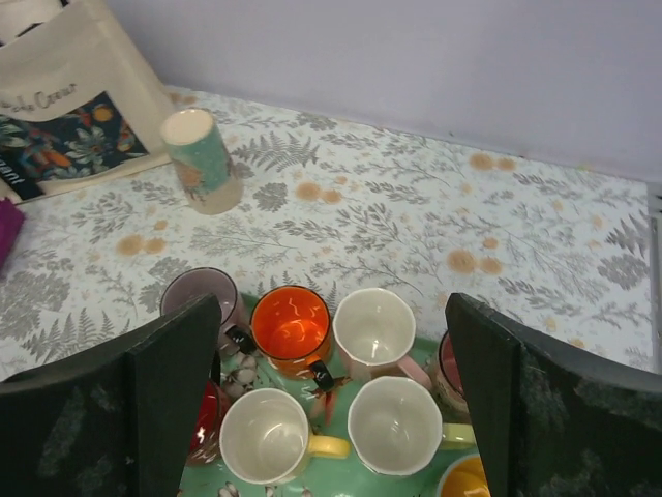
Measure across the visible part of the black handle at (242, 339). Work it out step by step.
Physical size ≈ 3.5 cm
Endpoints: (231, 327), (253, 351)
Size in the image = sqrt((253 - 231)^2 + (351 - 327)^2) = 33 px
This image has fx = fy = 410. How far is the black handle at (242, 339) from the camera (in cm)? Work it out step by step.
Depth = focal length * physical size / size in the image = 410 * 3.5 / 33 = 43.5 cm
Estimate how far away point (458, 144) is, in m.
0.696
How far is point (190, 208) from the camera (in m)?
0.651
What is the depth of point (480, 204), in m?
0.624
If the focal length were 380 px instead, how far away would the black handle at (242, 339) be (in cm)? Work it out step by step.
Depth = focal length * physical size / size in the image = 380 * 3.5 / 33 = 40.3 cm
